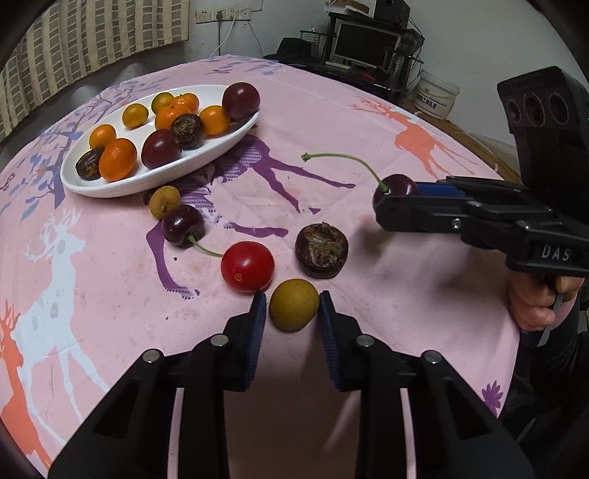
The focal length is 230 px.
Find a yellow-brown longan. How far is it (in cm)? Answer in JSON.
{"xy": [293, 305], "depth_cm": 11.0}
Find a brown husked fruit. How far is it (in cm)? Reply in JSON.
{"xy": [321, 250], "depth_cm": 13.3}
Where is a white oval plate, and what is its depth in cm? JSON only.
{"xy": [122, 188], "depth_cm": 13.5}
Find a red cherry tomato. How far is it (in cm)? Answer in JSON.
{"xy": [247, 266], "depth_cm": 11.4}
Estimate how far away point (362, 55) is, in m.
1.02
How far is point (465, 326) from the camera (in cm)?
11.8
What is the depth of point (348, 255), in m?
0.15
